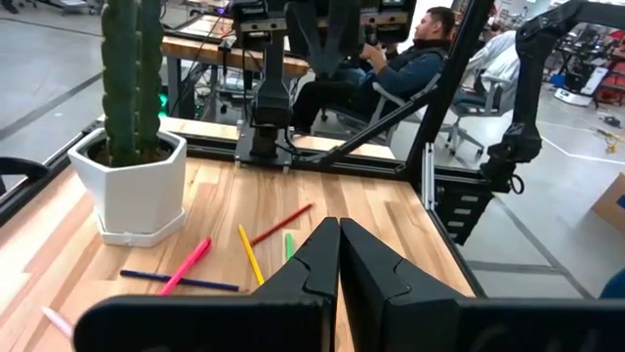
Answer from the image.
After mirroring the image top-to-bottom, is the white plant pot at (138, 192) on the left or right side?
left

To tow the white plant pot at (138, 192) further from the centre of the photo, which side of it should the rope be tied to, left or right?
left

